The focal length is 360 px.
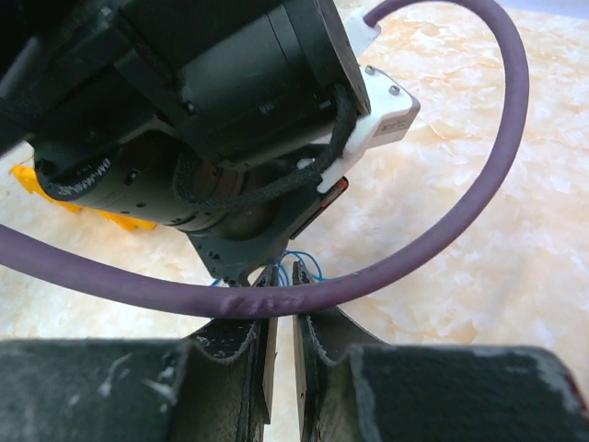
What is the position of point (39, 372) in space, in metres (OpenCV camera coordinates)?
(-0.023, 0.013, 0.032)

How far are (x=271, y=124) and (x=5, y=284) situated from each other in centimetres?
41.6

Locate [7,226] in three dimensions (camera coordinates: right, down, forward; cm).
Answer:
(-34.7, 0.2, 43.1)

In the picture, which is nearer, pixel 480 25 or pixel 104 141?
pixel 104 141

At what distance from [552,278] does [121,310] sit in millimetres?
369

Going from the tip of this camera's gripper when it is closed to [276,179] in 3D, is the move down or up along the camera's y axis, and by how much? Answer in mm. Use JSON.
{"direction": "up", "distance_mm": 45}

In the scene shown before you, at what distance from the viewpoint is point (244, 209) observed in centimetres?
18.1

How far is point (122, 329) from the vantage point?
0.325 metres

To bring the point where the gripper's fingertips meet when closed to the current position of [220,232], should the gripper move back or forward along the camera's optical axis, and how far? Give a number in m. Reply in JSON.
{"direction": "forward", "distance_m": 0.039}

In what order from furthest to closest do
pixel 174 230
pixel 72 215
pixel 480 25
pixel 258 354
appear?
pixel 480 25 → pixel 72 215 → pixel 174 230 → pixel 258 354

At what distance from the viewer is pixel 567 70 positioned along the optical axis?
0.388m

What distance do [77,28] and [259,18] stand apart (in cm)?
4.8

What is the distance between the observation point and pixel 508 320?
26.5 centimetres

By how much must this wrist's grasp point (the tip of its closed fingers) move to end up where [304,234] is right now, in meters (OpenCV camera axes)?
(0.013, -0.010, 0.192)

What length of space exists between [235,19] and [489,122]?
1.164ft

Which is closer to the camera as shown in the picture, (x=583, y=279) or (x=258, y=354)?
(x=258, y=354)

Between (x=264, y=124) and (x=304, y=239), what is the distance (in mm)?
233

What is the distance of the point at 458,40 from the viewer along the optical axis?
17.78 inches

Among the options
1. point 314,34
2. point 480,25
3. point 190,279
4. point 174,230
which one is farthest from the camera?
point 480,25

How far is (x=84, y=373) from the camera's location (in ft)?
0.104

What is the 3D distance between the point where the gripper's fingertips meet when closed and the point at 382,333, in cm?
16.1

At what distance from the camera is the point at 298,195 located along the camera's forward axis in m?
0.200

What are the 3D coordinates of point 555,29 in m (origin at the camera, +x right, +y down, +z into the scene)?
(0.314, -0.234, 0.429)

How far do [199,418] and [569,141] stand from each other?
1.371 ft

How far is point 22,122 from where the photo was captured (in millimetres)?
101

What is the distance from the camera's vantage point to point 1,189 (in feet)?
1.552

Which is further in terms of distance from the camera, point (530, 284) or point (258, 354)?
point (530, 284)
